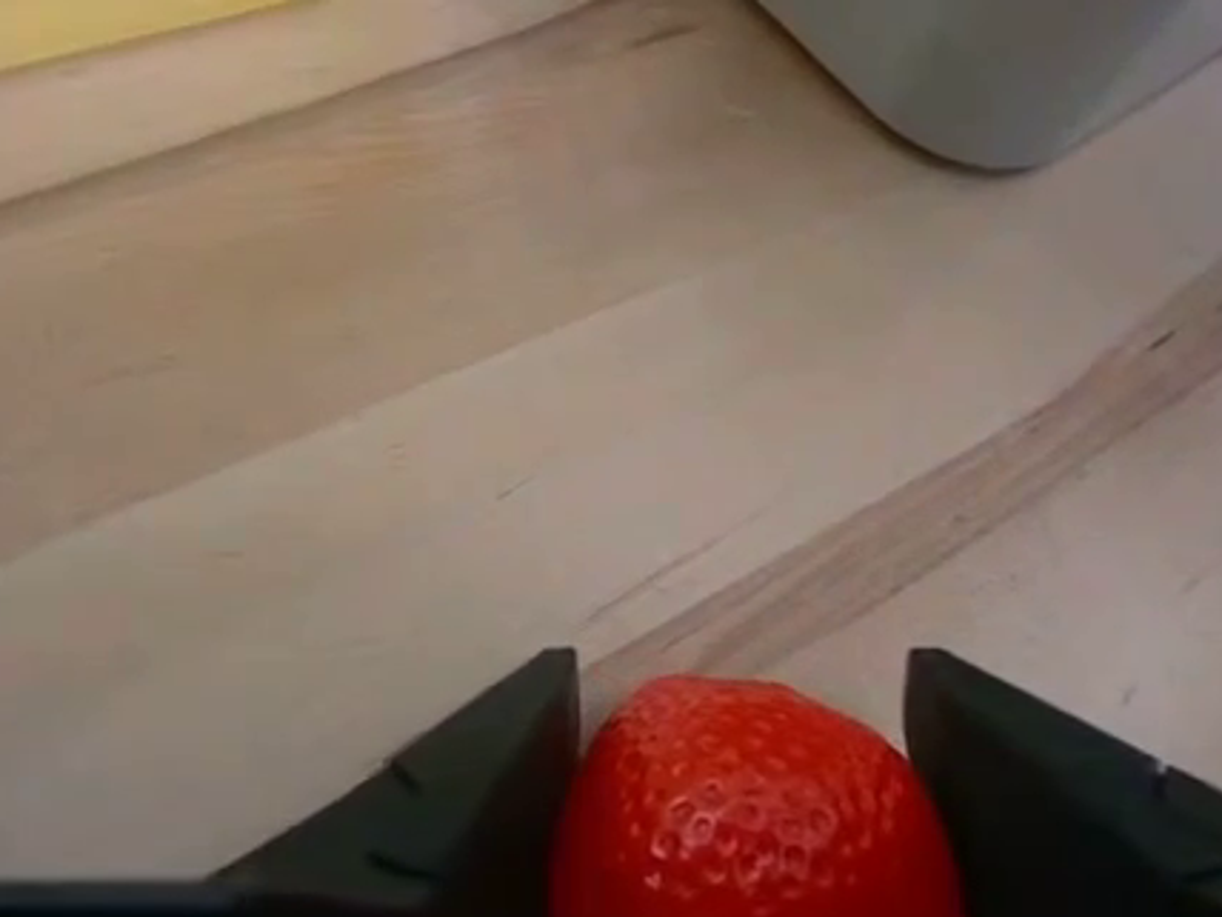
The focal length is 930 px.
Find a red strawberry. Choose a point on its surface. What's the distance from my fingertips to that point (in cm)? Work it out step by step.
Where the fingertips would meet: at (750, 685), depth ≈ 11.0 cm
Red strawberry: at (755, 869), depth ≈ 8.0 cm
Forward = object depth - fingertip depth = 8.0 - 11.0 = -3.0 cm
Right of the fingertips ≈ -0.2 cm
Down from the fingertips ≈ 1.1 cm
Total distance = √(forward² + right² + down²) = √((-3.0)² + (-0.2)² + 1.1²) = 3.2 cm
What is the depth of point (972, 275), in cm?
15.0
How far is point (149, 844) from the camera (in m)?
0.097
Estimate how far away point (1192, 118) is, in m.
0.176
